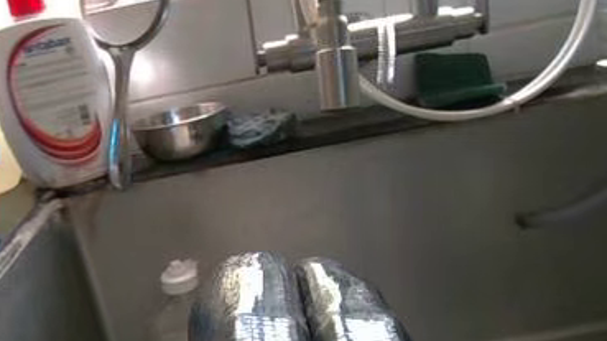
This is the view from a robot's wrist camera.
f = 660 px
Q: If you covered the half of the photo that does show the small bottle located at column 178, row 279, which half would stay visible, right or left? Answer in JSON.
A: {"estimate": "right"}
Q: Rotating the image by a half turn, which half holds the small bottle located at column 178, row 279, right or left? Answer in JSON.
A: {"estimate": "right"}
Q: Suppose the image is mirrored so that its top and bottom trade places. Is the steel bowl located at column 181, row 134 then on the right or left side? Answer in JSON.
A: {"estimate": "left"}
